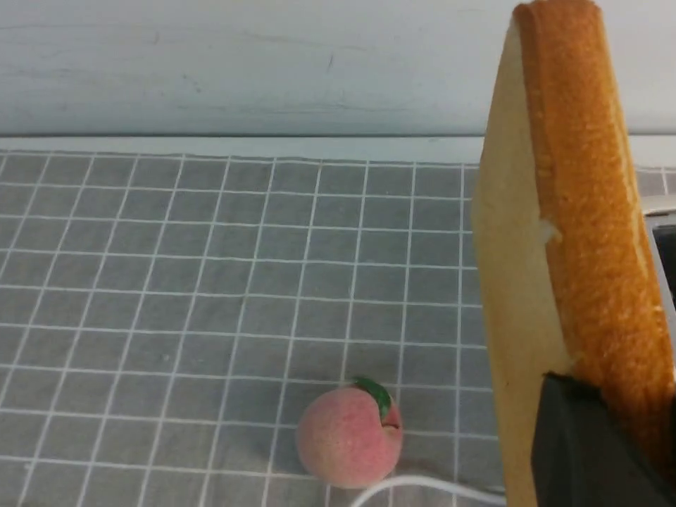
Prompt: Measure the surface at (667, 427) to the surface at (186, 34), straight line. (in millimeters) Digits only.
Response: 530

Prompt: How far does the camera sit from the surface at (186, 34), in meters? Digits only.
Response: 0.550

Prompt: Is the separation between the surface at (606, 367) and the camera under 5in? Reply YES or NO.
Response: YES

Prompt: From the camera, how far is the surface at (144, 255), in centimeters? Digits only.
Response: 58.4

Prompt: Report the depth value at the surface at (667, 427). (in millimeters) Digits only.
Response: 100

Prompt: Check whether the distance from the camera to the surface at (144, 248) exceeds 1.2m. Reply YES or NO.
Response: NO

